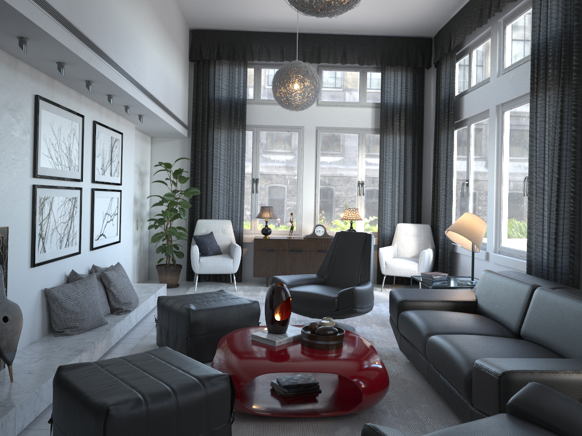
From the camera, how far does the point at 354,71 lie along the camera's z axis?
678cm

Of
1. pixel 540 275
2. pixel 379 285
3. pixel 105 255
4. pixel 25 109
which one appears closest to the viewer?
pixel 25 109

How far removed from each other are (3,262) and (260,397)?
5.11ft

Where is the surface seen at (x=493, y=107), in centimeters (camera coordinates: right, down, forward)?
(204, -91, 508)

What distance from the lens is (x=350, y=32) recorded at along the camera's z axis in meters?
6.60

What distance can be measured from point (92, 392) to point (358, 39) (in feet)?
18.8

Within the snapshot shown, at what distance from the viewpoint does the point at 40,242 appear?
3.26 m

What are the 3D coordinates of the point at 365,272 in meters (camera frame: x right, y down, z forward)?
(0.64, 0.64, 4.33)

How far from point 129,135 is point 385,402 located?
3833mm

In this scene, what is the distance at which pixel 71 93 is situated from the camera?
374 cm

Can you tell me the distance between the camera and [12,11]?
2185 millimetres

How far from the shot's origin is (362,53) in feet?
21.7

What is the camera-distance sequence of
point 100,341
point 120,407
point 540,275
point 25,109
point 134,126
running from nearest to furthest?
point 120,407, point 25,109, point 100,341, point 540,275, point 134,126

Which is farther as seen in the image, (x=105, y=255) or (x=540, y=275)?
(x=105, y=255)

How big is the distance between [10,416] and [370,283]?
2.71m

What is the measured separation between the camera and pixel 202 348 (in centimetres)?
331

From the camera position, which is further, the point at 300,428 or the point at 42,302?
the point at 42,302

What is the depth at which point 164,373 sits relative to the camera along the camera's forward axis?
6.74 feet

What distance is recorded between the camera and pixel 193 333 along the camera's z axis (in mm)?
3279

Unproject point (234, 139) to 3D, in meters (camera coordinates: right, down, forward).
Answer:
(-0.74, -0.77, 6.61)

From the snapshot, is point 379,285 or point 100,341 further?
point 379,285

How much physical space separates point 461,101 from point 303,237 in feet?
8.23

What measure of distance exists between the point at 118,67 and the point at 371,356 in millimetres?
2598
